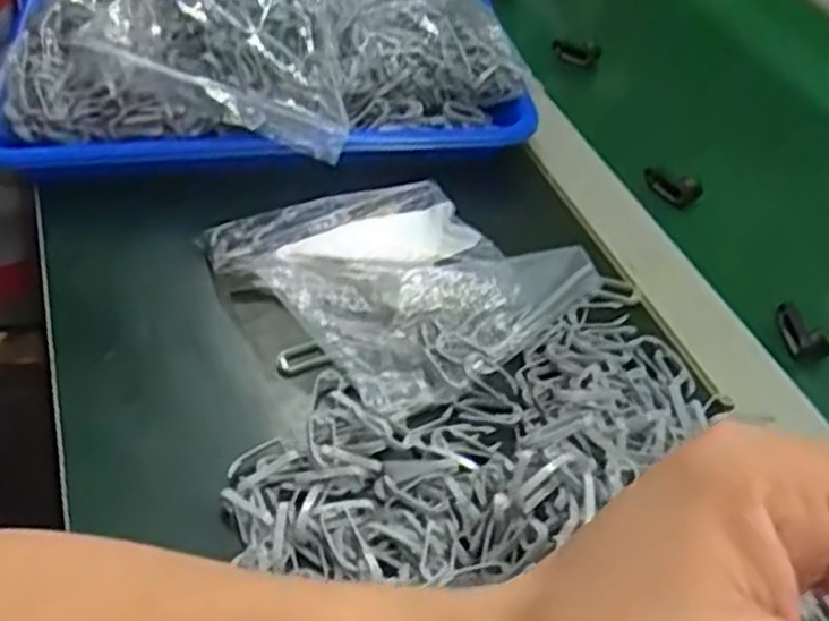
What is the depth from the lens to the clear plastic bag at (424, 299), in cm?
45.4
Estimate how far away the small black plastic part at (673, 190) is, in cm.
53.4
